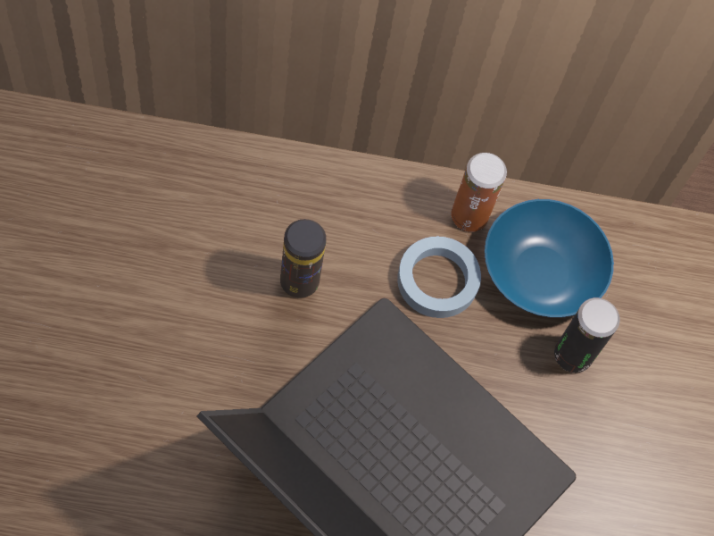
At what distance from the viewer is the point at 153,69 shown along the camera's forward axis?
2.276m

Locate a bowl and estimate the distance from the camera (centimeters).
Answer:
(548, 257), 173.9 centimeters

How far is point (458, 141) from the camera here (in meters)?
2.345

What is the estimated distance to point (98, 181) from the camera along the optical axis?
172.8 cm

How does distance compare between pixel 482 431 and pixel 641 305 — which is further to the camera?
pixel 641 305

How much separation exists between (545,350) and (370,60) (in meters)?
0.701

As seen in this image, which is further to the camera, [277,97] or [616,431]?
[277,97]

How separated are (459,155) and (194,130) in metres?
0.745

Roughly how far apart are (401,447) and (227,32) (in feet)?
2.884

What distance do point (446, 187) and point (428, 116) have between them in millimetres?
532

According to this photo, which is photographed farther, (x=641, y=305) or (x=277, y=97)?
(x=277, y=97)

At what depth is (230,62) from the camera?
2.220 m

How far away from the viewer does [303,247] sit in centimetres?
156.5

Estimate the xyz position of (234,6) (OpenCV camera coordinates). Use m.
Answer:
(-0.202, -0.431, 2.076)

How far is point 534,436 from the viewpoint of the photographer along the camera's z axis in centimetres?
161.7

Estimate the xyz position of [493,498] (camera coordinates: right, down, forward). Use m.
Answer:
(0.172, 0.288, 1.577)

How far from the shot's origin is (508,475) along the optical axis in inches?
62.66

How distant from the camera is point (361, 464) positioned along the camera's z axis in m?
1.579
